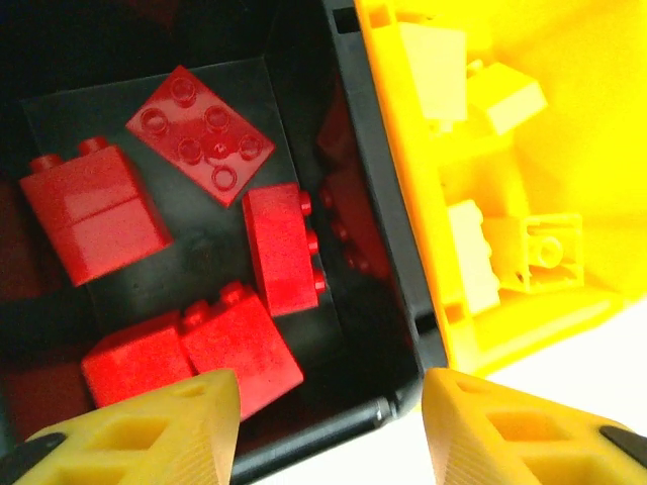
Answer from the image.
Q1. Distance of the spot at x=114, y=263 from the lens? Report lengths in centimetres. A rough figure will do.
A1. I'd estimate 13 cm.

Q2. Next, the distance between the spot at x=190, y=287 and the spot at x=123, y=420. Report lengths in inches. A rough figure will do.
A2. Approximately 4 in.

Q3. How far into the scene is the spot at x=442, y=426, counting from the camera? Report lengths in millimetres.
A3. Roughly 80 mm from the viewpoint.

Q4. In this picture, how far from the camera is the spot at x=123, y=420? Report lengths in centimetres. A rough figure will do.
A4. 7 cm, roughly.

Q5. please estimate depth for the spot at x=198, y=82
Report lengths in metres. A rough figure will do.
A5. 0.15 m from the camera.

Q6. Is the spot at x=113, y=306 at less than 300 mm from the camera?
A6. yes

